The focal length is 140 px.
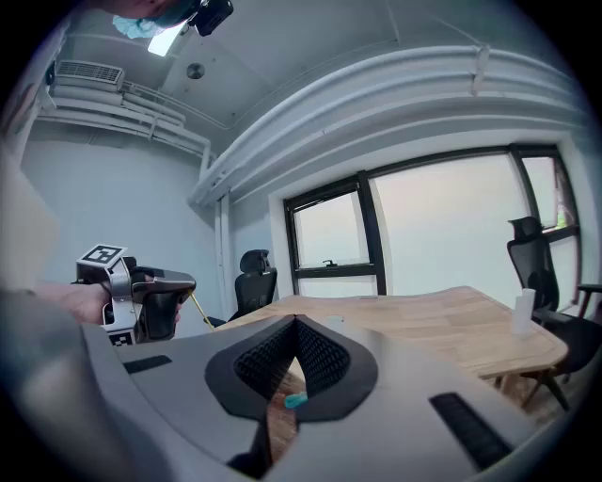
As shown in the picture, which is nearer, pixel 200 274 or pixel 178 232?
pixel 178 232

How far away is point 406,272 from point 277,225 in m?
1.315

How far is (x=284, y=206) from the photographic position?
5.388 ft

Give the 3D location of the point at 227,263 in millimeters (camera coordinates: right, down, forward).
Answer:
(-878, 238, 1586)

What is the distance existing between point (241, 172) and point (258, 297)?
46.43 inches

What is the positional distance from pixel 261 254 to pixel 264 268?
11.9 centimetres

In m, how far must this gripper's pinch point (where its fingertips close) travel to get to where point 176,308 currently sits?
0.216

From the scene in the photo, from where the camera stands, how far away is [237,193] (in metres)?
1.724

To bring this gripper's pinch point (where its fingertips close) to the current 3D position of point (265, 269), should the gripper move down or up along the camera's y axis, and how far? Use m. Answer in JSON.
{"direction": "down", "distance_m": 0.155}

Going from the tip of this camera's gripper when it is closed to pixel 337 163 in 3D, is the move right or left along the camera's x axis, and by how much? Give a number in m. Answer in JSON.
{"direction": "right", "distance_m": 0.307}

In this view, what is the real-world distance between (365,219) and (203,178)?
1.658 m

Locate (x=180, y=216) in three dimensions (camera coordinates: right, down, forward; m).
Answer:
(-1.524, -0.343, 1.475)

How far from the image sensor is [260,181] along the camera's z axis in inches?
60.89

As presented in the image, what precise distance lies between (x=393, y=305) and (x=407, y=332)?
28.4 cm

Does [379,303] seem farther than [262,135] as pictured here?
No

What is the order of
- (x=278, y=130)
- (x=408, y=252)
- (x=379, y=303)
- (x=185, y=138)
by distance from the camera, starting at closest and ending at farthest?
(x=379, y=303) → (x=278, y=130) → (x=408, y=252) → (x=185, y=138)

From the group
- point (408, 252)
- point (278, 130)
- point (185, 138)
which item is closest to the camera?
point (278, 130)

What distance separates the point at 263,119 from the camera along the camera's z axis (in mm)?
776

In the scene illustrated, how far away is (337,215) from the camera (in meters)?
1.407

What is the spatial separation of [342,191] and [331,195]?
0.392 ft

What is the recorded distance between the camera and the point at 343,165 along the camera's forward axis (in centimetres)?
108.7

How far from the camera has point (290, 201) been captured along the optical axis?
1.654 meters

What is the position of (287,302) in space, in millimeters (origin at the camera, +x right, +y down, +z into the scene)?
(-102, 448, 1028)

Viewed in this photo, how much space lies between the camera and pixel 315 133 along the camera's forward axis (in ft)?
2.998

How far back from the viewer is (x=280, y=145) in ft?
3.301

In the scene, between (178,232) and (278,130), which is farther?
(178,232)

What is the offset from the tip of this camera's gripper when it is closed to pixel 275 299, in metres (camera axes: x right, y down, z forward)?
(-0.243, 0.498, 1.218)
